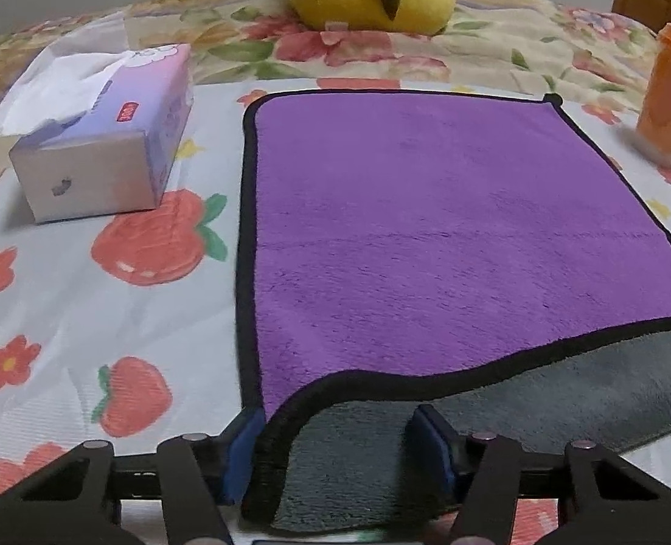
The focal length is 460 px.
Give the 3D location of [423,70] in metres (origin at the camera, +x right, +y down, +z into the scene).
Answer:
(0.099, -0.234, 0.477)

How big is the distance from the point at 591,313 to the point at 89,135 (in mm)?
284

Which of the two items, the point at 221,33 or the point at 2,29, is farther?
the point at 2,29

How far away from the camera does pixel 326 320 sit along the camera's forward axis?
7.79 inches

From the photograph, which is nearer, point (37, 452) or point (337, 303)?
point (37, 452)

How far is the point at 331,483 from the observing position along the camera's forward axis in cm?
13.3

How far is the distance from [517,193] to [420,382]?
0.557 ft

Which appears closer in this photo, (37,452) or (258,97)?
(37,452)

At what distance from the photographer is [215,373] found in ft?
0.591

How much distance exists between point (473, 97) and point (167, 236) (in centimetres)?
29.7

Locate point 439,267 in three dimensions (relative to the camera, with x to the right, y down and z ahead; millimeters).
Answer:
(52, -3, 225)

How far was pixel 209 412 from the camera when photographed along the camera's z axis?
6.60 inches

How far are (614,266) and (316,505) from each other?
22.0 centimetres

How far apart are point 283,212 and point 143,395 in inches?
4.88

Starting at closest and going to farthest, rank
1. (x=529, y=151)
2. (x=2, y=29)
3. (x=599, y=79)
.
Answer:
(x=529, y=151) < (x=599, y=79) < (x=2, y=29)

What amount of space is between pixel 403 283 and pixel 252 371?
84mm

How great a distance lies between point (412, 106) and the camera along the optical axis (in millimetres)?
354

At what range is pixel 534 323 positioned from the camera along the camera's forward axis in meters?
0.203

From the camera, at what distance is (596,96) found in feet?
1.595

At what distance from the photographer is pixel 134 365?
7.04 inches

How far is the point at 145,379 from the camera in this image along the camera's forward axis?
0.575ft

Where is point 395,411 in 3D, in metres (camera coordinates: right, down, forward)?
(0.021, 0.048, 0.150)

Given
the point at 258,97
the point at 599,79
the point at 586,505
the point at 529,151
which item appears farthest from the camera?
the point at 599,79
